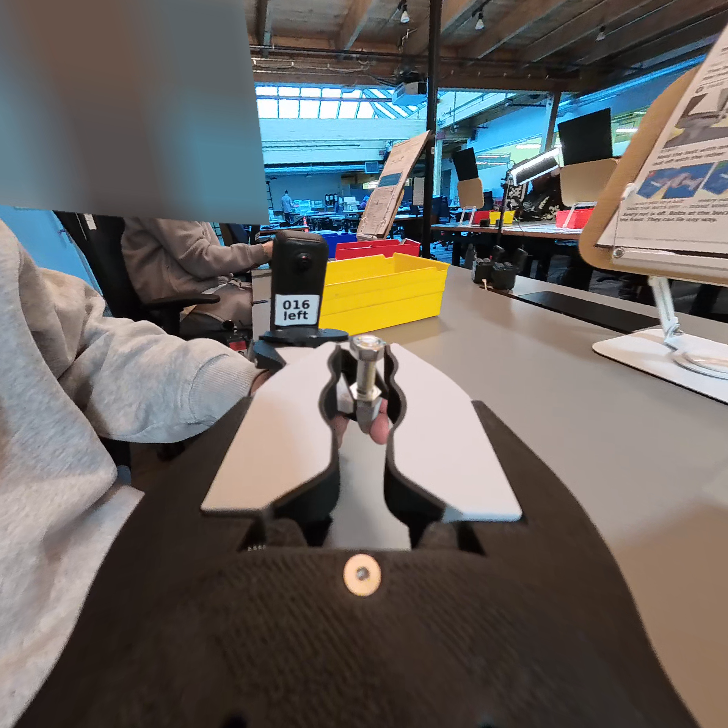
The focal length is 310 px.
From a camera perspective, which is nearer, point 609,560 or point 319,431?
point 609,560

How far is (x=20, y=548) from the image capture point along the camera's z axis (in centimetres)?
19.1

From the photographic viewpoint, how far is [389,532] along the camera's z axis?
0.222 metres

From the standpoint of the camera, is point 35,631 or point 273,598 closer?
point 273,598

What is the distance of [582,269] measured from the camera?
196.2 centimetres

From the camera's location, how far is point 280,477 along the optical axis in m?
0.071

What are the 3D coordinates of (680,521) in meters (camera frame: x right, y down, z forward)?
(0.223, 0.111, 0.215)

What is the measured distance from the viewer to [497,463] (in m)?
0.075

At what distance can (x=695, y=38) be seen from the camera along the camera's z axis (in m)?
4.798

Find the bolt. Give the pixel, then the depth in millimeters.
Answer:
(365, 378), 155 millimeters

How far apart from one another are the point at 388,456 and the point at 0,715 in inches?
9.23

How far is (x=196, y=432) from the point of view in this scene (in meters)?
0.330

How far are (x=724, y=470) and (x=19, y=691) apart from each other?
48.4 cm

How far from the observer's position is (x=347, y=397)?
159mm

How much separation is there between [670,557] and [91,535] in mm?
411

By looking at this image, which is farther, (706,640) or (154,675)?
(706,640)

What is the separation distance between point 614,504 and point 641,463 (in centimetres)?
6.3

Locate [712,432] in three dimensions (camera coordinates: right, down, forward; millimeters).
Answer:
(332, 65, 291)
